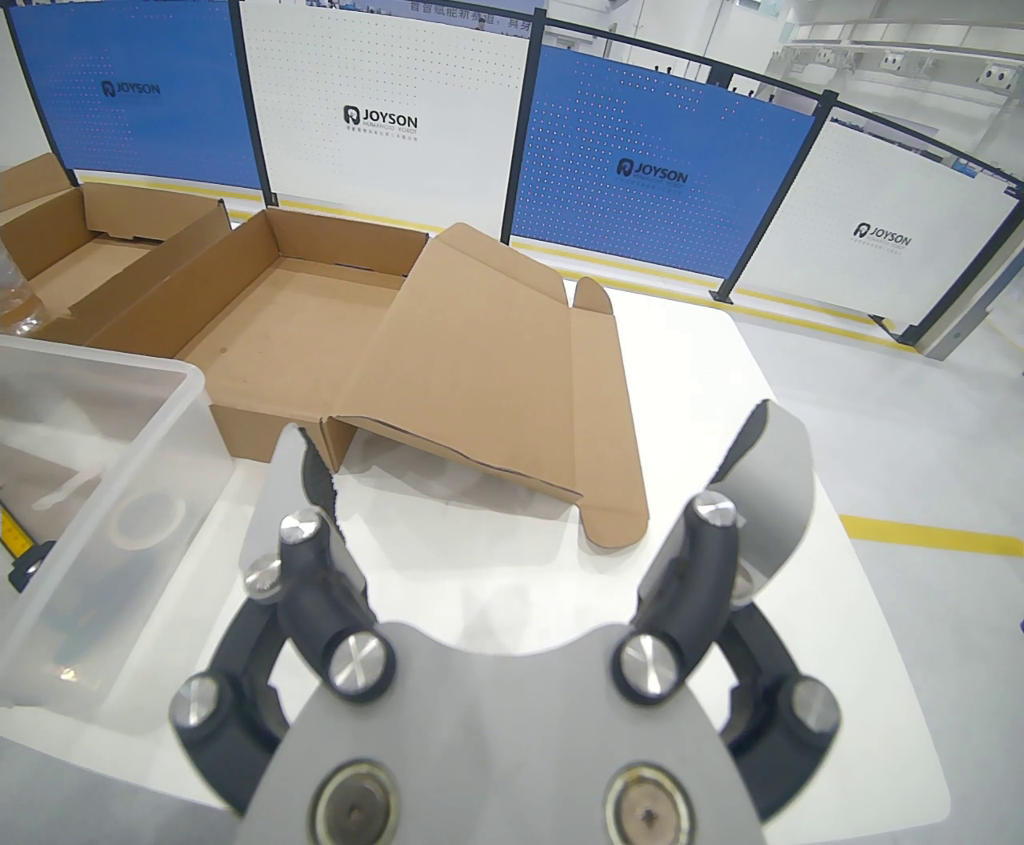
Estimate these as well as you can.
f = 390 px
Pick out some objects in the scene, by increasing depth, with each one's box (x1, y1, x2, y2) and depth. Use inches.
1. open brown cardboard box: [87, 208, 648, 547], 14.3 in
2. white partition panel: [242, 2, 528, 235], 77.8 in
3. blue partition panel: [512, 46, 812, 277], 78.9 in
4. white partition panel: [739, 122, 1015, 323], 80.0 in

